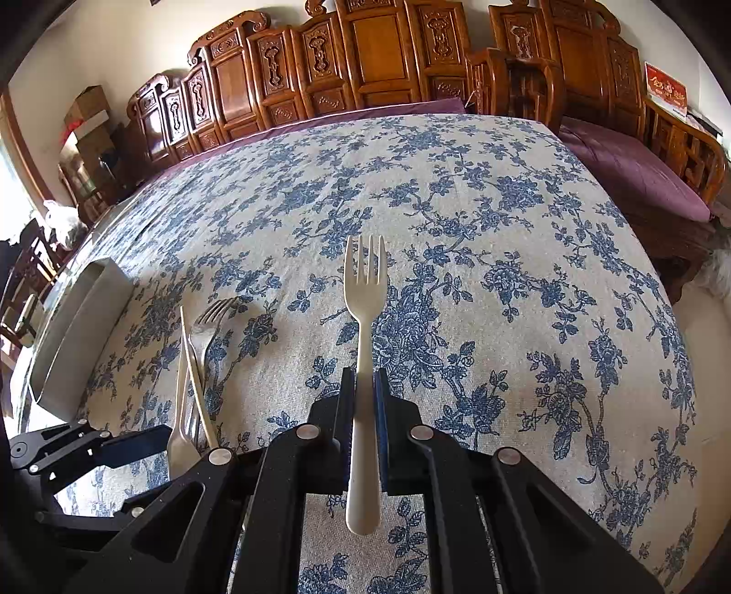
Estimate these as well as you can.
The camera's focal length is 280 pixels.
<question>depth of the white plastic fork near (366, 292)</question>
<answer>6.1 inches</answer>
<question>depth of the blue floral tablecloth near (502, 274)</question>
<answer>6.8 inches</answer>
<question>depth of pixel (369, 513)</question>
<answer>3.4 inches</answer>
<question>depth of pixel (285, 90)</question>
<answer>35.7 inches</answer>
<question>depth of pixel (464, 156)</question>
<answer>11.2 inches</answer>
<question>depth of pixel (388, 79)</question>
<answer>32.0 inches</answer>
